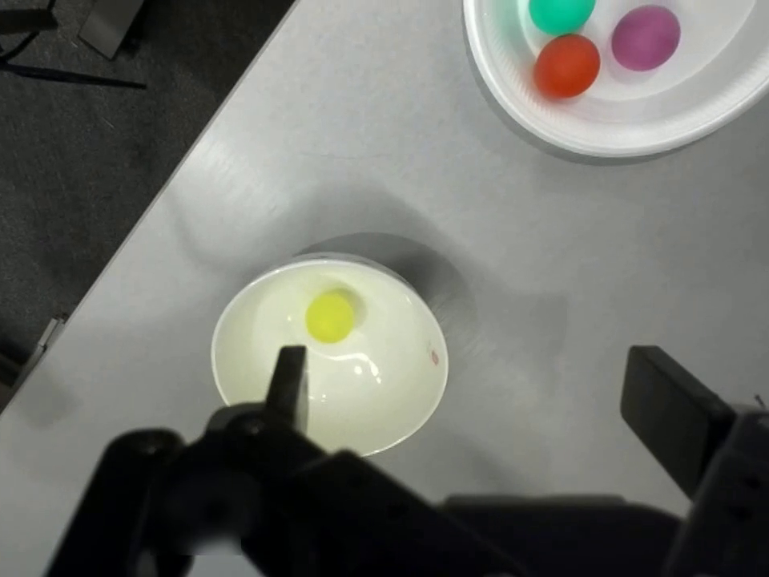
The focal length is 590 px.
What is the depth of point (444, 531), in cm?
7.9
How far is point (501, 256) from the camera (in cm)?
47.1
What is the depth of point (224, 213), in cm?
46.4
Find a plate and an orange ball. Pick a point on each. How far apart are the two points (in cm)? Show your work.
Plate: at (682, 120), depth: about 39.8 cm
Orange ball: at (568, 66), depth: about 37.4 cm
Gap in the image plane: about 9.1 cm
Depth gap = 39.8 - 37.4 = 2.4 cm
Total distance = sqrt(gap in the image plane^2 + depth gap^2) = sqrt(9.1^2 + 2.4^2) = 9.4 cm
